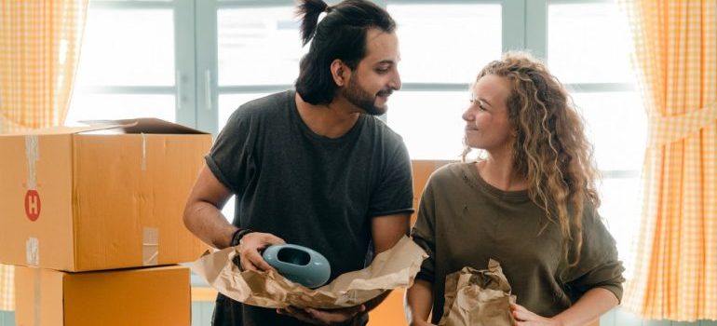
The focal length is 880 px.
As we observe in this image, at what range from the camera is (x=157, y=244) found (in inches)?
93.5

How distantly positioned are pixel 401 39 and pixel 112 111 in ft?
3.91

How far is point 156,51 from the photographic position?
350 cm

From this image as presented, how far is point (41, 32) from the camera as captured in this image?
3.31m

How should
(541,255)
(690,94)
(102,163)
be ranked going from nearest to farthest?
1. (541,255)
2. (102,163)
3. (690,94)

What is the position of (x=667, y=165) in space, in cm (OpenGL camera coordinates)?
(111, -1, -318)

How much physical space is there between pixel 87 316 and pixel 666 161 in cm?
206

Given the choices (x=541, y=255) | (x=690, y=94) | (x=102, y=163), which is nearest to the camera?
(x=541, y=255)

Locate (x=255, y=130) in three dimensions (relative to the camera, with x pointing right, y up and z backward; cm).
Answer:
(-22, 7, -187)

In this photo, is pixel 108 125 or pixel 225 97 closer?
pixel 108 125

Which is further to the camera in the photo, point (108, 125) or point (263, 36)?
point (263, 36)

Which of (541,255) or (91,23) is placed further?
(91,23)

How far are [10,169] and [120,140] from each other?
1.08 feet

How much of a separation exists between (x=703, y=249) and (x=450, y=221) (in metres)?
1.64

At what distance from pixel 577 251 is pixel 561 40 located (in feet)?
5.51

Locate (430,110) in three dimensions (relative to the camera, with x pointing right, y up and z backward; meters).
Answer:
(0.28, 0.21, -3.46)

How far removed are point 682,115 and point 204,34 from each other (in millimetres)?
1809

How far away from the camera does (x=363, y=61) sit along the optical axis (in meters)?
1.83

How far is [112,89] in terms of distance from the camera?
3.49m

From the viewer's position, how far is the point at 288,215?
6.07ft

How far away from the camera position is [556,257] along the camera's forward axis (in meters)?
1.90

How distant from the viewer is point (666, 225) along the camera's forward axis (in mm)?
3188

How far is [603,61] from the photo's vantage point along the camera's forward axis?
3428 mm
